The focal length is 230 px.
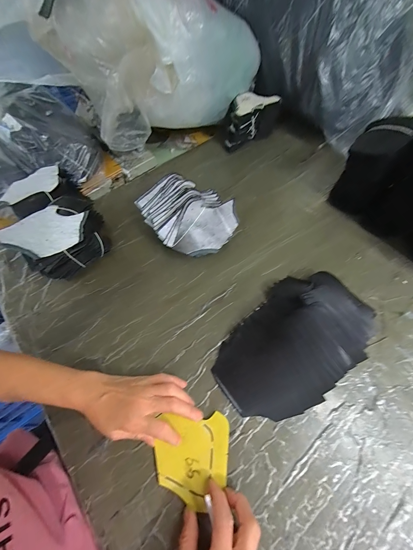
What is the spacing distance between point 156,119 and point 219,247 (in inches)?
13.85

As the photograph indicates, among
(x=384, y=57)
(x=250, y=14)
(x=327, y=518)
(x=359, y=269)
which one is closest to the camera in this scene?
(x=327, y=518)

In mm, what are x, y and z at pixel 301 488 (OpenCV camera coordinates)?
(119, 269, 284)

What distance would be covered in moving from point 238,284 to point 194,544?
337 millimetres

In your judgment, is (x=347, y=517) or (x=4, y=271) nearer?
(x=347, y=517)

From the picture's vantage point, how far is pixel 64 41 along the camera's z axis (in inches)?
19.67

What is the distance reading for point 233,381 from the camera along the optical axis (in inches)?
13.28

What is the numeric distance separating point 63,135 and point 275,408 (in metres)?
0.71

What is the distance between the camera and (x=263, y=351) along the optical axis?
33.3cm

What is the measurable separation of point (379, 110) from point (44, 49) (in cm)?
78.5

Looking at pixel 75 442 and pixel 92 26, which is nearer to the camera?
pixel 75 442

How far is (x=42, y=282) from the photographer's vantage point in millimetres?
438

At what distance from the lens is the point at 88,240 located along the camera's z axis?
0.39m

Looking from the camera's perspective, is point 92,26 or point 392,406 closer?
point 392,406

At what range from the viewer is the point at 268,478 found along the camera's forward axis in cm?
28.9

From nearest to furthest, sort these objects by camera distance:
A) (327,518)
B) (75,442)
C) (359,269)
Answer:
(327,518), (75,442), (359,269)

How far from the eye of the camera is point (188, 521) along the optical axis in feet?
0.84

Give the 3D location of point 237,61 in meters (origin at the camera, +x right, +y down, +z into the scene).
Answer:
(0.073, -0.505, 0.532)

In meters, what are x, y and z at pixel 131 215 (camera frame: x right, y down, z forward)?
(-0.171, -0.135, 0.514)

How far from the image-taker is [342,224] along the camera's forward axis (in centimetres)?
49.8

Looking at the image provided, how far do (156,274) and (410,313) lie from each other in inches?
18.12

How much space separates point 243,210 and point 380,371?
1.278 ft

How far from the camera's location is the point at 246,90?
1.975ft
